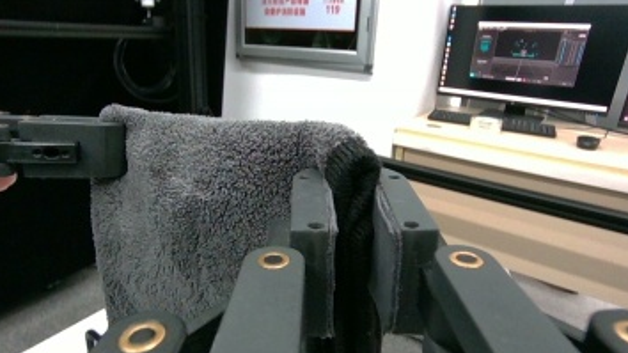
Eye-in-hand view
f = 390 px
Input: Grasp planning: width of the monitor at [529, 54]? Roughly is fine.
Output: 0.4 metres
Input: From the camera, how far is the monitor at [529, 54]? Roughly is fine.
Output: I'd say 1.4 metres.
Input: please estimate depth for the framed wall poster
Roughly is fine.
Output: About 1.4 metres from the camera.
